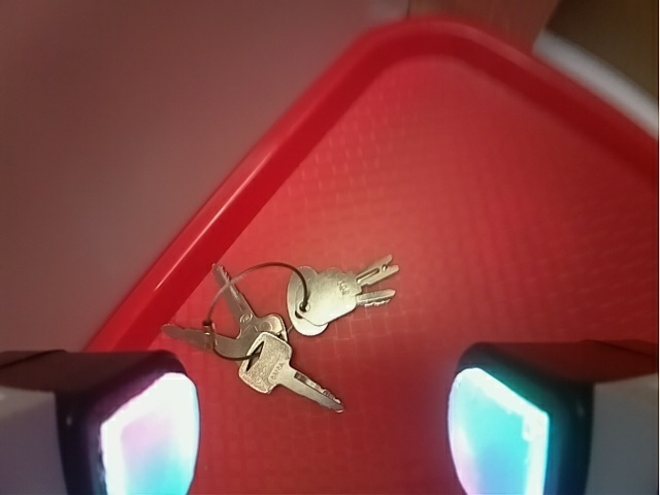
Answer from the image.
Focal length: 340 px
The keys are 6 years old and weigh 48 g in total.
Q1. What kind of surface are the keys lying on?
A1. They are lying on a red, textured tray.

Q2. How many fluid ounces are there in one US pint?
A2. 16 fluid ounces

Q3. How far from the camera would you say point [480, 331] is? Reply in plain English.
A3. The camera sees point [480, 331] at a depth of 15.9 cm.

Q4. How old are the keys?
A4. The keys are 6 years old.

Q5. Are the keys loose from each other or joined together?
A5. Joined on a wire ring

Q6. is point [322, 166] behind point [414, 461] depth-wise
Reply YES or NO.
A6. YES

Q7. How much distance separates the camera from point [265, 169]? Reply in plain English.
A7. Point [265, 169] is at a depth of 17.9 cm.

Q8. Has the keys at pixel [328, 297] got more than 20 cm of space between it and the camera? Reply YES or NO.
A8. NO

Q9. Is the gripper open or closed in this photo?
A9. Open

